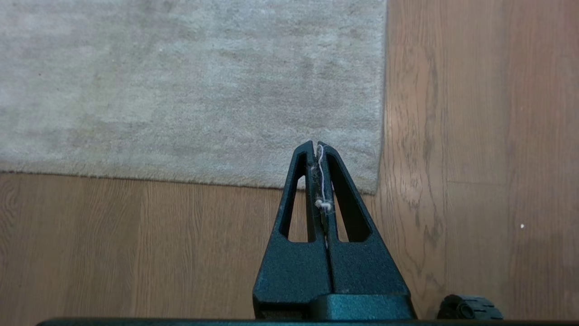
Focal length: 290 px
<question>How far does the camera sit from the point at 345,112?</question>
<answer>Estimated at 24.6 inches.</answer>
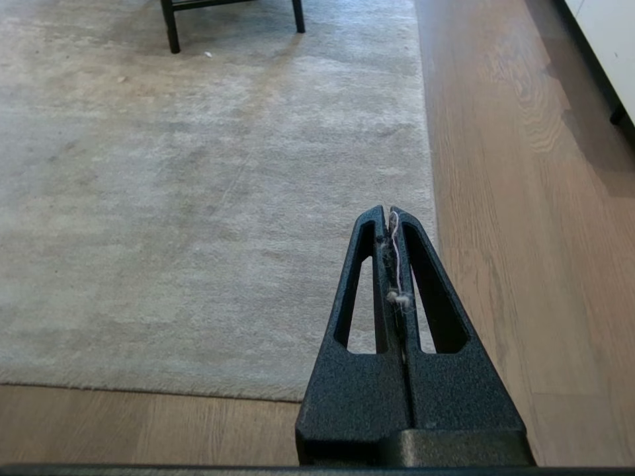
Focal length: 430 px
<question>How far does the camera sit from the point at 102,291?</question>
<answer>Estimated at 32.6 inches.</answer>
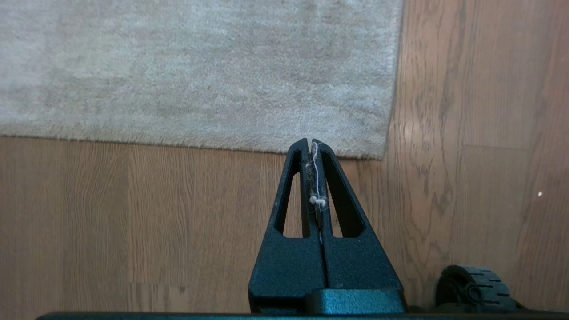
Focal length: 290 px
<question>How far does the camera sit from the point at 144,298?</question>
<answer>Estimated at 23.0 inches.</answer>
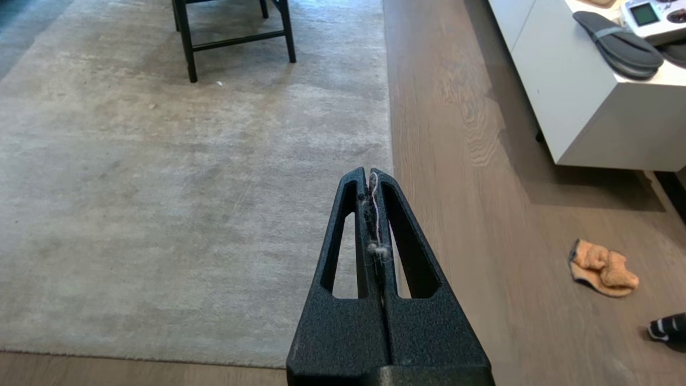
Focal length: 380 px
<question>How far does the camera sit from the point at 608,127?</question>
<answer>Estimated at 40.4 inches.</answer>
